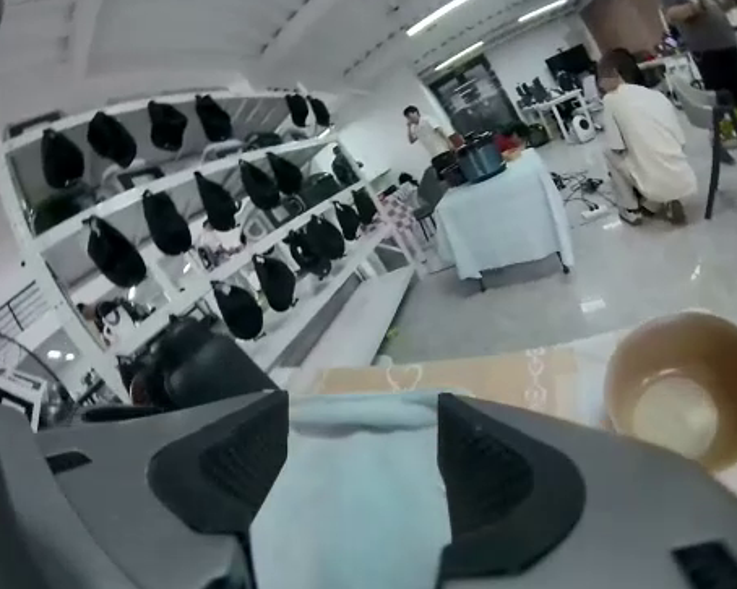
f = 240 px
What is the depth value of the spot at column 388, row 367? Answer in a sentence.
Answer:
The depth of the spot at column 388, row 367 is 34.9 cm.
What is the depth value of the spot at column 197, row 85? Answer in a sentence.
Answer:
The depth of the spot at column 197, row 85 is 142.5 cm.
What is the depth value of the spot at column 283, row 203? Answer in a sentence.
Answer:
The depth of the spot at column 283, row 203 is 138.4 cm.
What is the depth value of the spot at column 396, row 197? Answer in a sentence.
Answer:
The depth of the spot at column 396, row 197 is 226.3 cm.
